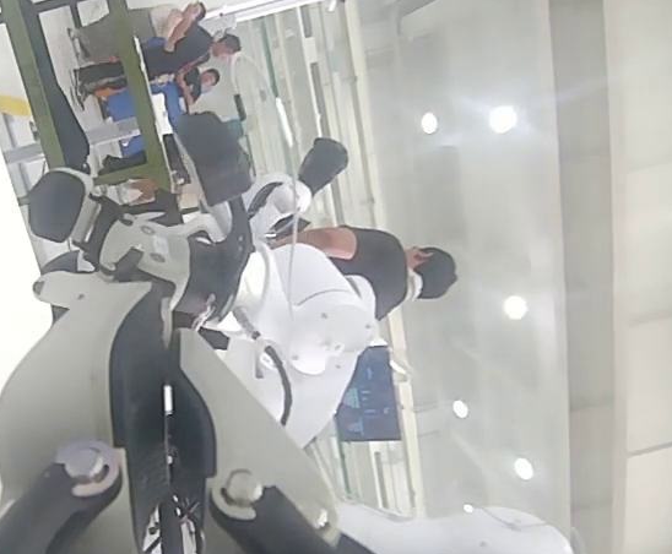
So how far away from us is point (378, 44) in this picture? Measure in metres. Approximately 5.38 metres
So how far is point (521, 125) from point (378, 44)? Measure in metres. Approximately 1.58 metres
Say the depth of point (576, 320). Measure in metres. Approximately 4.51 metres
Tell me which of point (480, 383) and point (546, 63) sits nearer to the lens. Point (546, 63)
